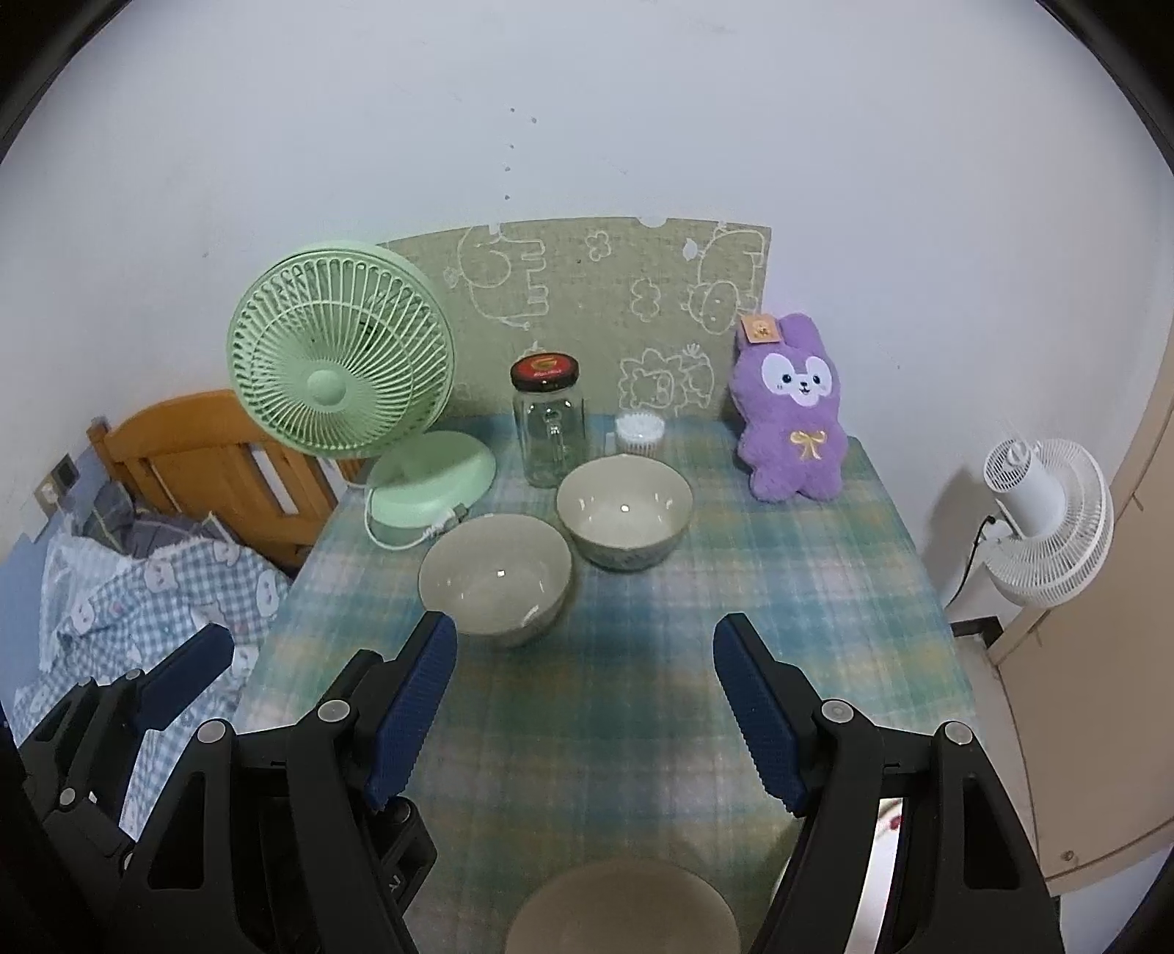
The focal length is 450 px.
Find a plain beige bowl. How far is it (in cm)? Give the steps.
Position in the image: (499, 574)
Edge pixels: (474, 637), (515, 514)
Size in pixels = sqrt((515 - 474)^2 + (637 - 514)^2) = 130 px
Real size: about 11.1 cm
Depth = focal length * real size / size in pixels = 450 * 11.1 / 130 = 38.4 cm
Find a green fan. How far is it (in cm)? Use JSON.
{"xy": [340, 339], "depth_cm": 28.9}
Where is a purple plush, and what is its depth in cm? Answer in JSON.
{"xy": [784, 389], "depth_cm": 44.8}
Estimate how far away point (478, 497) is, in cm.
51.2
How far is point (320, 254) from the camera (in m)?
0.26
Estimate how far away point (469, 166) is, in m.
0.39
